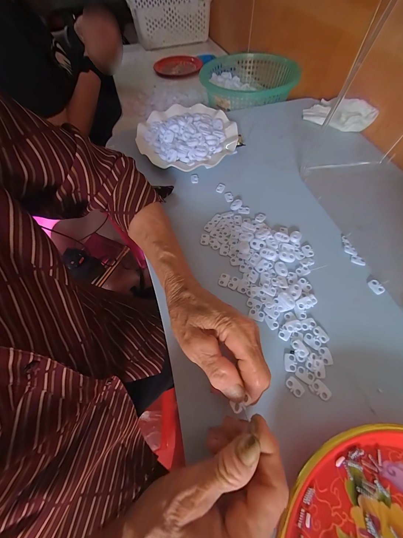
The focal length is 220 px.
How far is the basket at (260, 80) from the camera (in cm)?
56.7
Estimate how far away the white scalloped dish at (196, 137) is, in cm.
41.4
